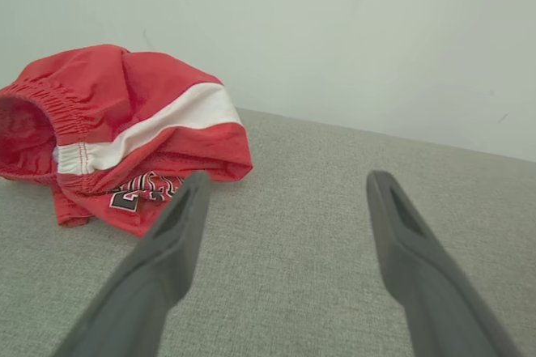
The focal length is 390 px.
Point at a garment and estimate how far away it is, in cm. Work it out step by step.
Location: (111, 118)
Edge pixels: (105, 220), (127, 51)
Size in the image = sqrt((127 - 105)**2 + (220 - 51)**2) = 170 px
Physical size ~ 11.8 cm
Distance from the camera = focal length * physical size / size in the image = 390 * 11.8 / 170 = 27.1 cm
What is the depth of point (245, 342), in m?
0.212
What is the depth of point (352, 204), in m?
0.321
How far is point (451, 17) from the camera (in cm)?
56.1
